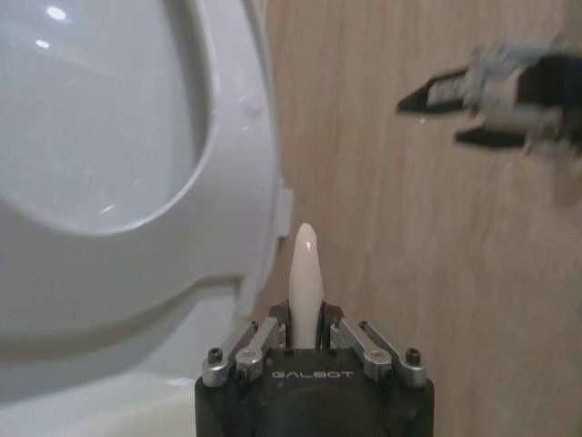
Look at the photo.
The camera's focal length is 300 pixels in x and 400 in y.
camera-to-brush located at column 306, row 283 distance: 174mm
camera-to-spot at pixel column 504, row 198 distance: 497mm
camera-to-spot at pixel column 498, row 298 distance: 486mm
